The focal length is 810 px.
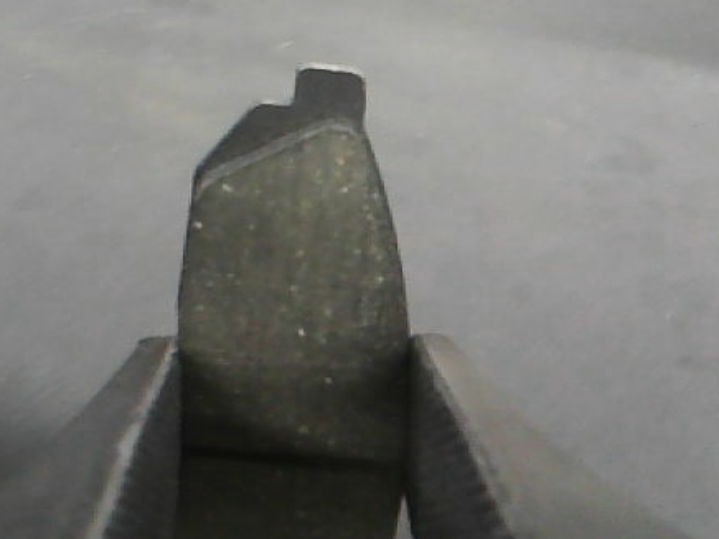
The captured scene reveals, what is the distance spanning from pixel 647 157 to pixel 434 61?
20.9cm

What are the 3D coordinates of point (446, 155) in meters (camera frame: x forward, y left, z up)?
(0.637, -0.067, 0.089)

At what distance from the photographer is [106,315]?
460 millimetres

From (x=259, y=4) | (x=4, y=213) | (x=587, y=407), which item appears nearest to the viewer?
(x=587, y=407)

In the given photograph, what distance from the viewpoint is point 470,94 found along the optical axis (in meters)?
0.720

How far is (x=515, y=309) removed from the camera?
0.515 metres

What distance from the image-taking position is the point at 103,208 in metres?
0.530

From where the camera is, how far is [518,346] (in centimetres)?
49.1

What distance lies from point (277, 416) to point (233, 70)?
613 millimetres

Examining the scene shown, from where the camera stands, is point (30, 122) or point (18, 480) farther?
point (30, 122)

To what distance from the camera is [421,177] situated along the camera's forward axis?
61.1cm

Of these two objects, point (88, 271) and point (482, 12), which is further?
point (482, 12)

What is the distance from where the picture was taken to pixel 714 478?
441mm

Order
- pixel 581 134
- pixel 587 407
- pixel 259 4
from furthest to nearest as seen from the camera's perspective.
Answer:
pixel 259 4
pixel 581 134
pixel 587 407

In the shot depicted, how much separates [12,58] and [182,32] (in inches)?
6.15

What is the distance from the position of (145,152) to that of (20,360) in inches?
8.07

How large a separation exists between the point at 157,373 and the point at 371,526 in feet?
0.129

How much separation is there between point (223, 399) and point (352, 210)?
3.3 centimetres

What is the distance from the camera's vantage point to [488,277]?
0.534 metres

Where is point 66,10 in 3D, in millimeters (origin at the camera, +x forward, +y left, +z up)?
(740, 278, 246)

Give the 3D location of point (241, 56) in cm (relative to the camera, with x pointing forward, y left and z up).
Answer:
(71.4, 10.6, 19.1)

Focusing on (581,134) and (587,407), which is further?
(581,134)

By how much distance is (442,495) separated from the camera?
4.10 inches
